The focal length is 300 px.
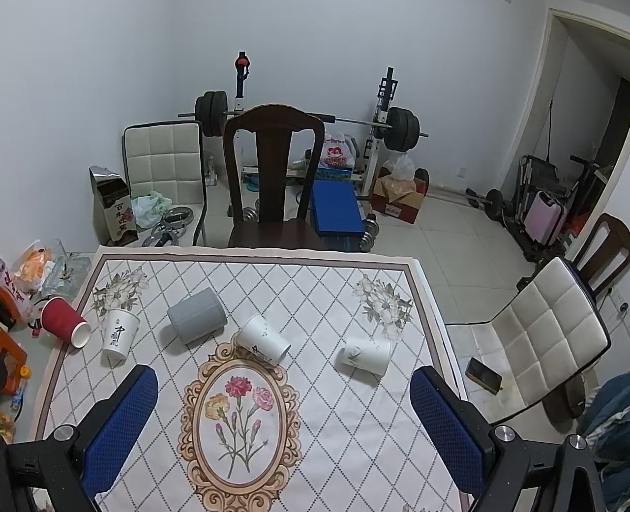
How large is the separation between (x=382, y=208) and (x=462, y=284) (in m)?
0.836

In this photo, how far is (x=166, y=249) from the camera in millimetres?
743

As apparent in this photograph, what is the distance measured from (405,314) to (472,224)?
7.458ft

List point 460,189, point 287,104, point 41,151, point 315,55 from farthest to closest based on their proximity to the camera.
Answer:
1. point 460,189
2. point 287,104
3. point 315,55
4. point 41,151

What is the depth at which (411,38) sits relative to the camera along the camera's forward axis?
1766 mm

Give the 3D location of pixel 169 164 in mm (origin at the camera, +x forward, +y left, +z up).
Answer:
(1288, 683, 453)

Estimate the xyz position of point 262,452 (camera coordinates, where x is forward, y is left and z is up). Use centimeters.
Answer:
(42.6, 8.1, -32.9)

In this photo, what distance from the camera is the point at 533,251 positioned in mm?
2262

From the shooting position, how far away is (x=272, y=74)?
190.4 cm

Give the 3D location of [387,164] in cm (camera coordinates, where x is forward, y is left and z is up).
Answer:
(219.9, -56.1, 70.2)

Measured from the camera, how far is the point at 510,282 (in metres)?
2.032

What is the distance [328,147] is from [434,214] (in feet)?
3.689

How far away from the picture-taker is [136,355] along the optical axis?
0.513 meters

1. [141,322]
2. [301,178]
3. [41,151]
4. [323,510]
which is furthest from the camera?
[301,178]

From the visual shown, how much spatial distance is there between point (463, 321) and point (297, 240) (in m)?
1.127

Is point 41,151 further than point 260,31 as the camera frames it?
No

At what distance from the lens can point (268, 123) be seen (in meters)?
1.157

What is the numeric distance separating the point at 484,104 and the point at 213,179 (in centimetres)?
243.5

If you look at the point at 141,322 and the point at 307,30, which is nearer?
the point at 141,322

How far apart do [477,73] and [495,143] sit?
74.6 cm

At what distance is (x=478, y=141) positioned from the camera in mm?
2413

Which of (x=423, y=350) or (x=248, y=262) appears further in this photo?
(x=248, y=262)

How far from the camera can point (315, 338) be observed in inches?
24.21
